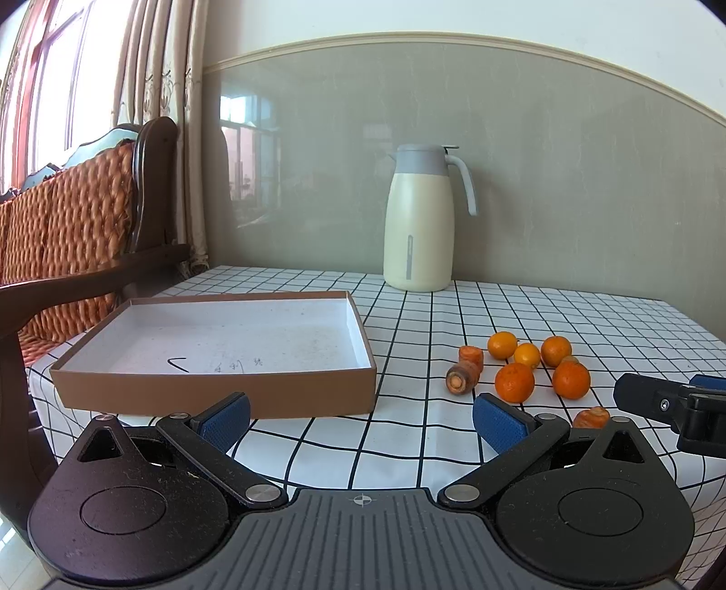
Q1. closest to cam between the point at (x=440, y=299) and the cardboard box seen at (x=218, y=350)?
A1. The cardboard box seen at (x=218, y=350) is in front.

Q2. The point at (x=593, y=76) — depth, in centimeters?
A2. 49.1 centimeters or so.

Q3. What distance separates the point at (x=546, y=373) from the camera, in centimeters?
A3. Its depth is about 34.2 centimeters.

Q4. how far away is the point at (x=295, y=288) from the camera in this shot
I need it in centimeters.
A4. About 62.6 centimeters from the camera.

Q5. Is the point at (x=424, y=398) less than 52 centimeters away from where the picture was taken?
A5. yes

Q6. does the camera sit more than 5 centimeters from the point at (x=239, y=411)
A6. yes

